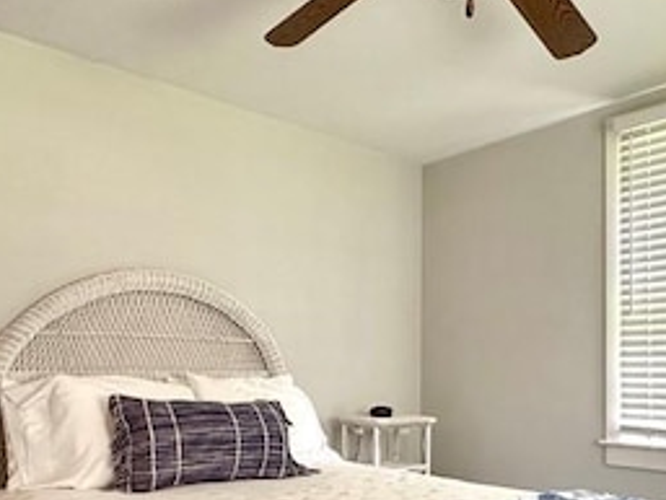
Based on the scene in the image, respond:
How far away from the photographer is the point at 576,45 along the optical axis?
2.21 meters

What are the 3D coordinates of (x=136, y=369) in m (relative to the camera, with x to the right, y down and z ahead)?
(-0.89, 0.57, 3.09)

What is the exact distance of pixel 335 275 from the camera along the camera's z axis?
3943mm

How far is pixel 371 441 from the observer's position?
3740 mm

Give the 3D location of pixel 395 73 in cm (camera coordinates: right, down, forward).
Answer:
(30, -77, 323)

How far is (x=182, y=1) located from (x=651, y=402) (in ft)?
8.75

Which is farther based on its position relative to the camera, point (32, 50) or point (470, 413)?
point (470, 413)

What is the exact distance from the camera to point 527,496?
2051 mm

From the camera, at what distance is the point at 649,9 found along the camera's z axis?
8.62ft

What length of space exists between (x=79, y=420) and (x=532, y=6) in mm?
2124

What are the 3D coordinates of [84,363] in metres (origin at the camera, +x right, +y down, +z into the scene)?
(-1.07, 0.52, 2.97)

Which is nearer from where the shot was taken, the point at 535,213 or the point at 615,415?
the point at 615,415

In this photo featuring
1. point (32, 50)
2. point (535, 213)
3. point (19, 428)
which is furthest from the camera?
point (535, 213)

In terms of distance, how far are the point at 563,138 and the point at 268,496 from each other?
2528 millimetres

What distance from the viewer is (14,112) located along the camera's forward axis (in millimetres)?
3000

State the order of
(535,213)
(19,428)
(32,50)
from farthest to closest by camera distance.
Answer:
(535,213), (32,50), (19,428)

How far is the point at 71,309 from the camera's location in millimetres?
2950

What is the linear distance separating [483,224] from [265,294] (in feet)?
4.54

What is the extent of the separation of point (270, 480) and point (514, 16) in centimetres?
201

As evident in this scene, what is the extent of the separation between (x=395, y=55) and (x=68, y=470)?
7.03 ft

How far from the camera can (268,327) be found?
3.57 meters

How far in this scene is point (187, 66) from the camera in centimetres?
324

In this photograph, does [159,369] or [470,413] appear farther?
[470,413]
